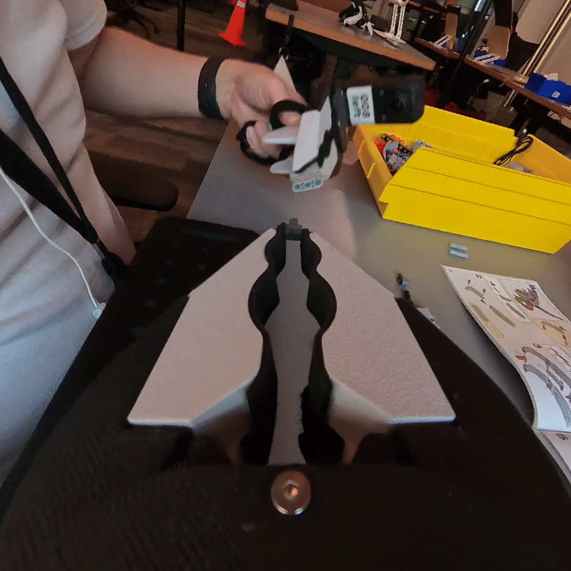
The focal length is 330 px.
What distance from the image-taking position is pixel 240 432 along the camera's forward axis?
0.08m

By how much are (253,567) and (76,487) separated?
0.03m

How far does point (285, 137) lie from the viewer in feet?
0.93

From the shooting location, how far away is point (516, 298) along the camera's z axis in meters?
0.35

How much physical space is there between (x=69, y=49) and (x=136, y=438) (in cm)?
40.6

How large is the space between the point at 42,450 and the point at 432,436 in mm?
71

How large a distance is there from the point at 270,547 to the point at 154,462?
2.5 centimetres

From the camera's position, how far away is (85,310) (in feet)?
0.79

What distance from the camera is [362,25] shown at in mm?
1499

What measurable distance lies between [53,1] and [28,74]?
0.07 meters

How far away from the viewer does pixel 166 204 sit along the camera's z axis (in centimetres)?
49.5

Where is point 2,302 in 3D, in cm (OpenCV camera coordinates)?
(-16.6, 0.8, 20.3)

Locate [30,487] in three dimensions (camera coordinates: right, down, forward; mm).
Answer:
(-42, 33, 59)

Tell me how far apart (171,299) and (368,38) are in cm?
164.2

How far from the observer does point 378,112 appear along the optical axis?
337 mm

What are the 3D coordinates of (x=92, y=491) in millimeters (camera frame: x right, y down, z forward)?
(-31, 33, 58)

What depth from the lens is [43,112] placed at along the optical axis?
0.23m

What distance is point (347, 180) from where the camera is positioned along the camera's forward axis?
1.562 feet
